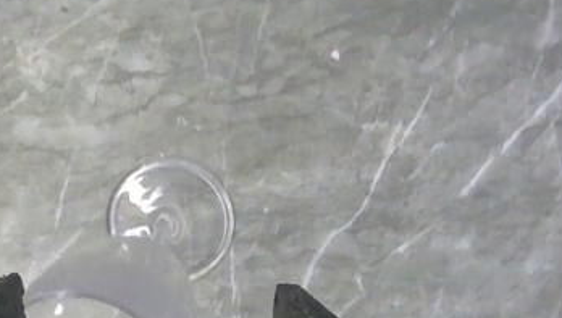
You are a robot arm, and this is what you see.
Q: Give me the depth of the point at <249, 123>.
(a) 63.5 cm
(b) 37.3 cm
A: (b) 37.3 cm
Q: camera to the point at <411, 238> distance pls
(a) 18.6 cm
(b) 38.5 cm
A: (b) 38.5 cm
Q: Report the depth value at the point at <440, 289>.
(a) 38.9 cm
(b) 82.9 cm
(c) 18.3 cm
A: (a) 38.9 cm
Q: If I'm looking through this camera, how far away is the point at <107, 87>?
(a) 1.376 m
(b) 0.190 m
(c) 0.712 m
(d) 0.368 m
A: (d) 0.368 m
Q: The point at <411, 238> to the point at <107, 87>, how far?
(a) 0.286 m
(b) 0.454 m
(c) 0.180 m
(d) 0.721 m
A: (c) 0.180 m
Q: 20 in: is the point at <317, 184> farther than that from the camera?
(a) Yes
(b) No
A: (b) No
